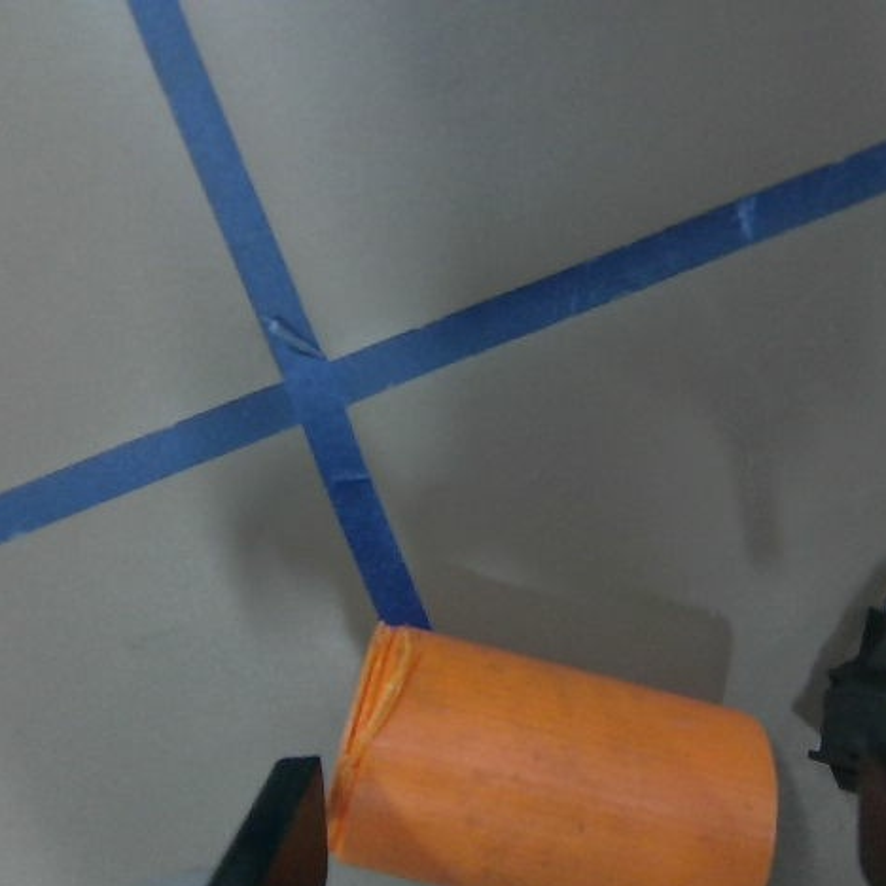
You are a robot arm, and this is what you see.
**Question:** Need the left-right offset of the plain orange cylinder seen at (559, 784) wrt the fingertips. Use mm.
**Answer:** left by 4

